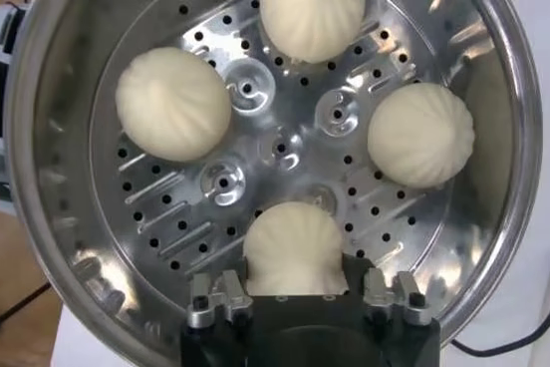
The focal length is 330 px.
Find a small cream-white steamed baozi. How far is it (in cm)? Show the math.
Position in the image: (420, 128)
Edge pixels: (384, 173), (459, 98)
Size in pixels = sqrt((459 - 384)**2 + (173 - 98)**2) = 106 px
Physical size ~ 7.0 cm
Distance = focal length * physical size / size in pixels = 330 * 7.0 / 106 = 21.8 cm
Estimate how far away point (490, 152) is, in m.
0.218
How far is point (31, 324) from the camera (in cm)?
112.2
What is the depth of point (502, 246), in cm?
19.3
